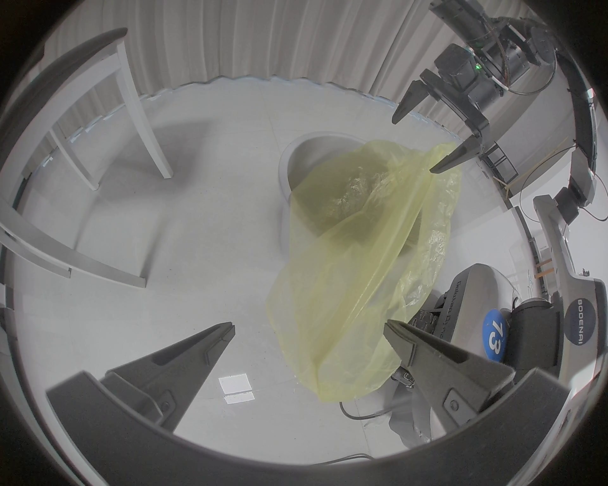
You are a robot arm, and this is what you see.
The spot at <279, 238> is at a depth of 0.408 m.
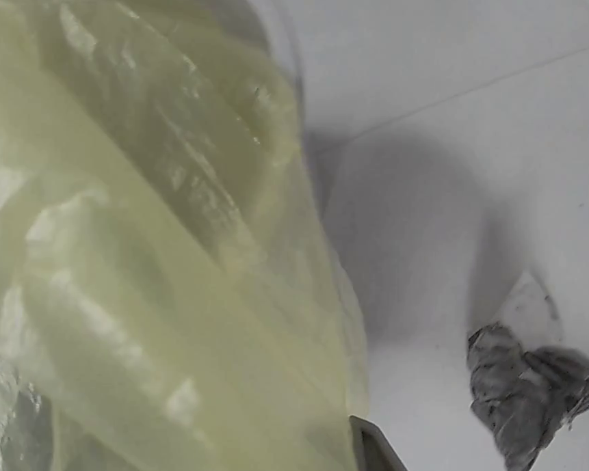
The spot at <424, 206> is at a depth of 0.348 m.
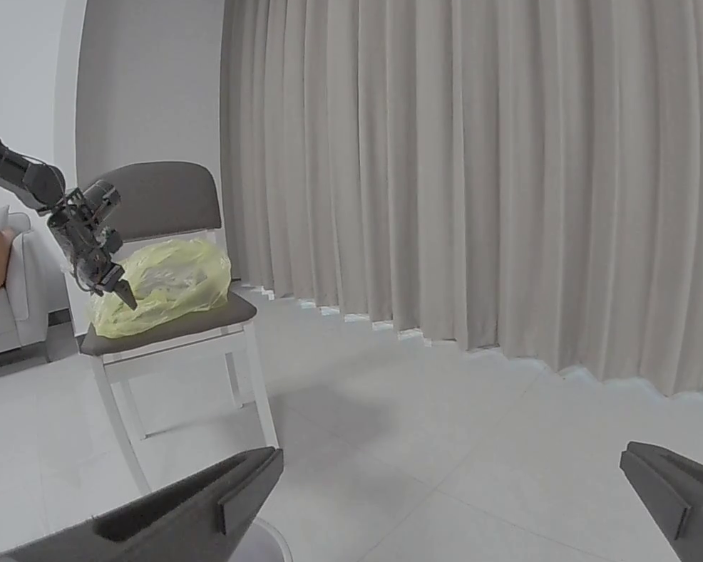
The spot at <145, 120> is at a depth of 2.550 m.
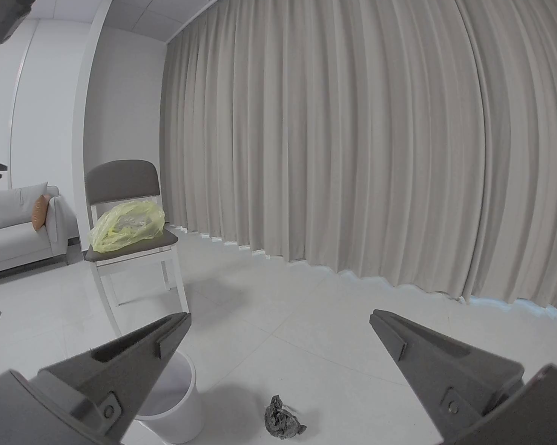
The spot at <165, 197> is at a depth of 2.687 m.
